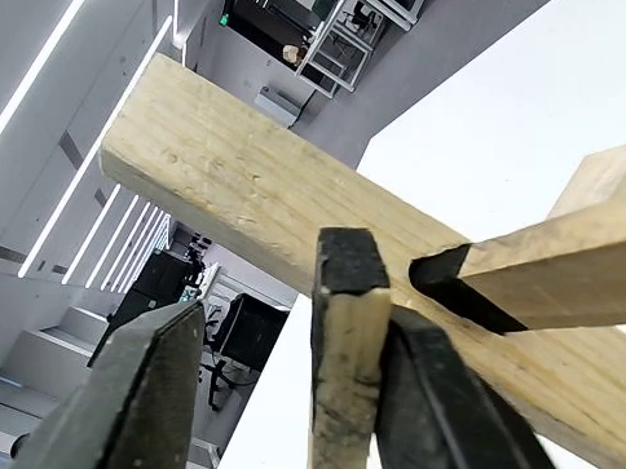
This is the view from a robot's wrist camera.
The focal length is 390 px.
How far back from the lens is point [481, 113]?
18.3 inches
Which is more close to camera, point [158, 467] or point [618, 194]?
Point [158, 467]
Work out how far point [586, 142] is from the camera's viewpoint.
11.9 inches
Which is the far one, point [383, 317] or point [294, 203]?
Point [294, 203]
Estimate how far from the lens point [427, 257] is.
4.0 inches
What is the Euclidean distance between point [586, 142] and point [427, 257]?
10.5 inches
